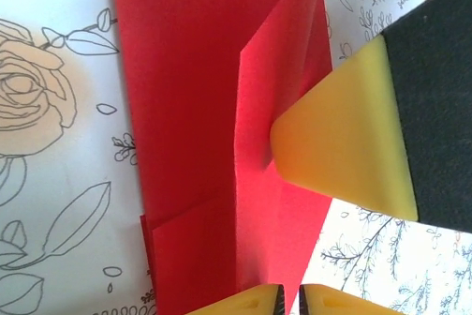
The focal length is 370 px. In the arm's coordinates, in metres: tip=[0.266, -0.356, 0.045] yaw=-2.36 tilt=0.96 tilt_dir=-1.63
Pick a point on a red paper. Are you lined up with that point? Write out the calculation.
Red paper: pixel (222, 19)
Where the gripper would land if lowered vertically: (224, 285)
Offset right in the image ≈ -0.009 m
Offset up in the image ≈ 0.080 m
Image right, in the arm's axes = (cos(yaw), sin(yaw)) = (cos(-2.36), sin(-2.36)) = (-0.710, -0.704)
Image up, in the arm's axes = (-sin(yaw), cos(yaw)) = (0.704, -0.710)
Move = offset right × image right + offset up × image up = -0.009 × (-0.710, -0.704) + 0.080 × (0.704, -0.710) = (0.063, -0.050) m
New position = tip + move = (0.266, -0.356) + (0.063, -0.050) = (0.329, -0.406) m
Distance to move = √(0.063² + (-0.050)²) = 0.080 m
Lined up (within 0.02 m)? 0.080 ≥ 0.02, so no
